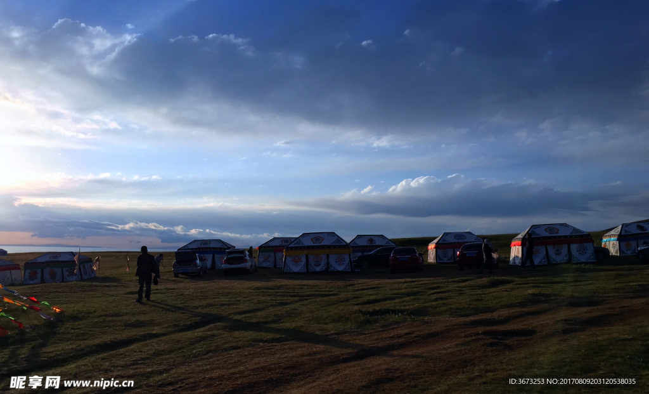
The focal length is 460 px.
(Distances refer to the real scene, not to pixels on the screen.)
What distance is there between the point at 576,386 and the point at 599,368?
1048 mm

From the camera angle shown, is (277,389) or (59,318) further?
(59,318)

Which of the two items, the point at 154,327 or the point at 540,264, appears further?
the point at 540,264

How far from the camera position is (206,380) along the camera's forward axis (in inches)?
301

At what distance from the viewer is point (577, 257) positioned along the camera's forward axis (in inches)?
1112

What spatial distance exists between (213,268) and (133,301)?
22.4 metres

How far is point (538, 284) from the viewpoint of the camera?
57.8 ft

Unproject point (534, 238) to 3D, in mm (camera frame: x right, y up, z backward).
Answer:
(13207, -2590, -28609)

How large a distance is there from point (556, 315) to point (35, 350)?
1260cm

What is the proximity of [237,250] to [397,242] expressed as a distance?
48602mm

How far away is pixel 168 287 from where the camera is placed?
76.4ft

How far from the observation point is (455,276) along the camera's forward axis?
22.7m

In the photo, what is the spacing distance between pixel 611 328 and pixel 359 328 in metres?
5.60

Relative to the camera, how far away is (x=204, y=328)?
1214cm

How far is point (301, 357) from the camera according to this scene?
888 cm

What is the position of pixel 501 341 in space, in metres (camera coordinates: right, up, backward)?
(3.60, -2.94, -9.29)

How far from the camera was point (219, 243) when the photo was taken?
1585 inches

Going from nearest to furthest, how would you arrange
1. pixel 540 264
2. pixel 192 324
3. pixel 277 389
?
1. pixel 277 389
2. pixel 192 324
3. pixel 540 264

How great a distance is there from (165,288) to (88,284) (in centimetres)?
662

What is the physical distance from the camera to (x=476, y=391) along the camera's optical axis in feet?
20.9

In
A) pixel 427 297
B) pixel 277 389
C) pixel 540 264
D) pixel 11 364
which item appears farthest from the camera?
pixel 540 264

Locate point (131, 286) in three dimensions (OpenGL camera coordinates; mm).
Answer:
(-10799, -5001, -25469)

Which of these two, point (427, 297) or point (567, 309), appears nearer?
point (567, 309)
